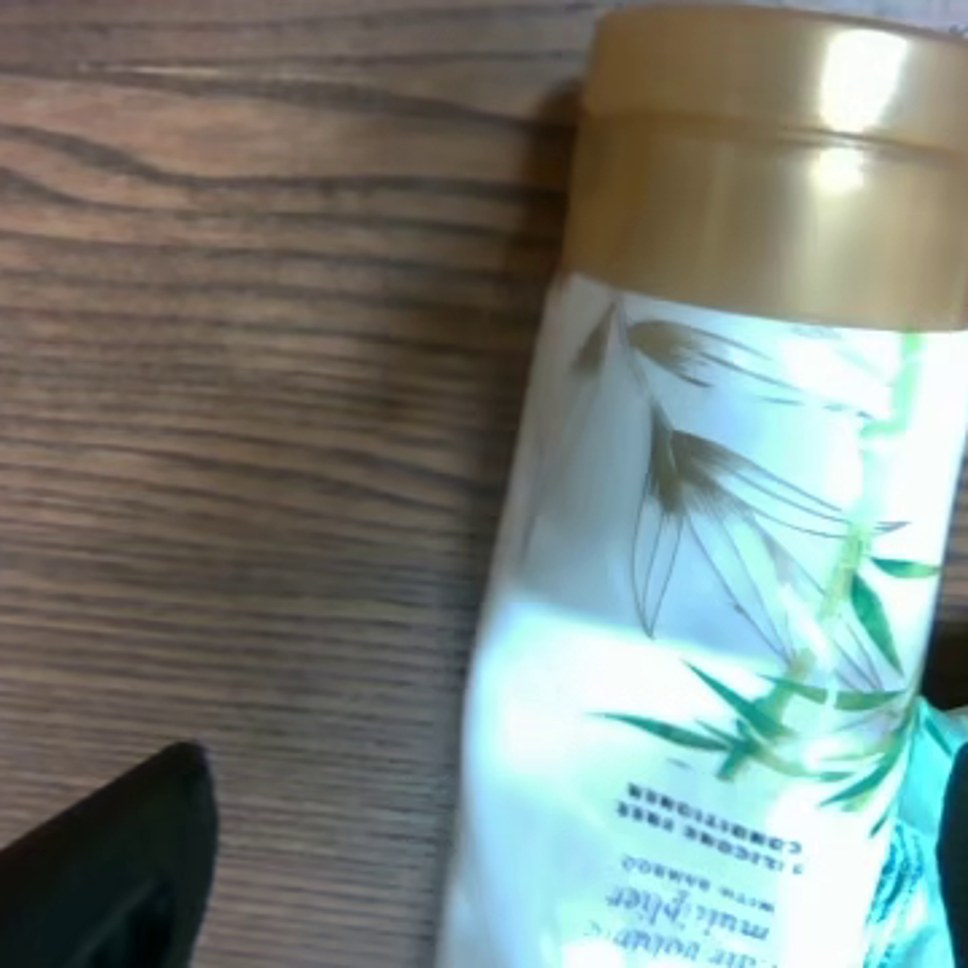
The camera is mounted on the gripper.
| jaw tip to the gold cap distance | 7.2 cm |
